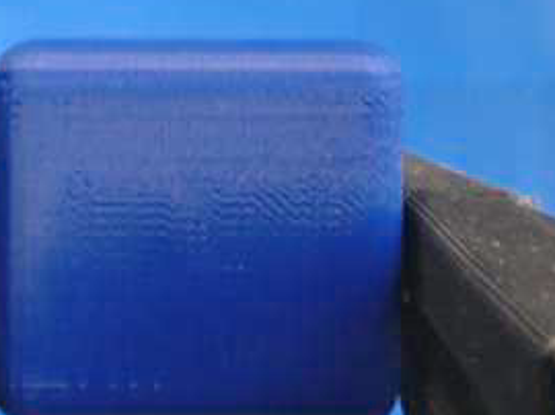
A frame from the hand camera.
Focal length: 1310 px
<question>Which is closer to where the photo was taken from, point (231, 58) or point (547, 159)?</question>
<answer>point (231, 58)</answer>
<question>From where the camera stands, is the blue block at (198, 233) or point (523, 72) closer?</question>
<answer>the blue block at (198, 233)</answer>
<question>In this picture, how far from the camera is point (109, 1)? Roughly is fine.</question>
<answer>390 mm</answer>
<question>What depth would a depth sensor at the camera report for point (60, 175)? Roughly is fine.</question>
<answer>133 mm</answer>
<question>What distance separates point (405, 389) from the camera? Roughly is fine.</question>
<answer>149 mm</answer>
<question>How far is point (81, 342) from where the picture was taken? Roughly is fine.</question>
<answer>134 mm</answer>
